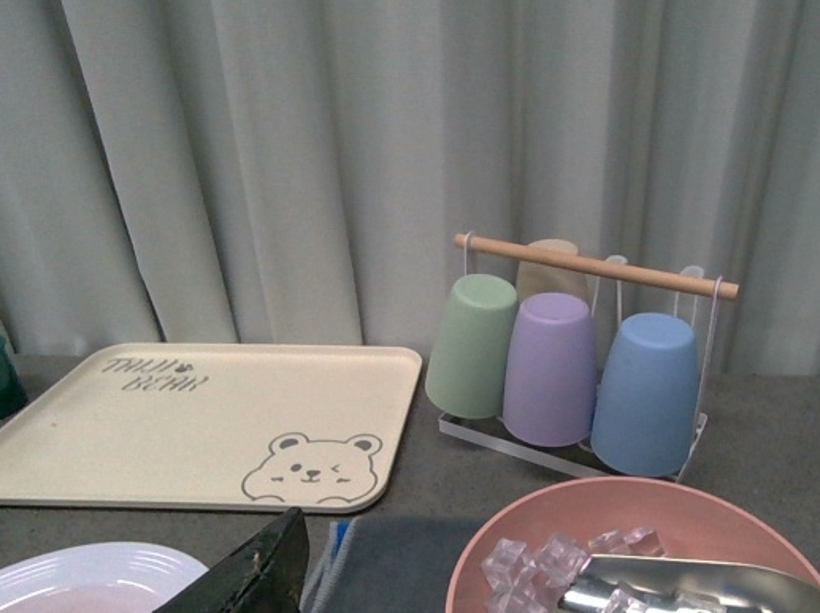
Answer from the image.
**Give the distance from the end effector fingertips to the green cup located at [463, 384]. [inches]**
17

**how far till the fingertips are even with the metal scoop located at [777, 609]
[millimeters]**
138

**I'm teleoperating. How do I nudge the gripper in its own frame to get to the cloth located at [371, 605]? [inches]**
left by 4, down by 11 and forward by 8

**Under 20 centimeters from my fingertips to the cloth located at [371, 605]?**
No.

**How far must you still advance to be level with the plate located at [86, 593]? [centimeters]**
22

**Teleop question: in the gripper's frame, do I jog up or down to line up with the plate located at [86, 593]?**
down

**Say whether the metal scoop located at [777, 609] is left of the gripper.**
No.

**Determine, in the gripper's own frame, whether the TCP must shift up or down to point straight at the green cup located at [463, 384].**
down

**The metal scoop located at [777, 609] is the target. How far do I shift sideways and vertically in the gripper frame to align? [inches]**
right by 5 and down by 7

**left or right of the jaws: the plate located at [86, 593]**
left

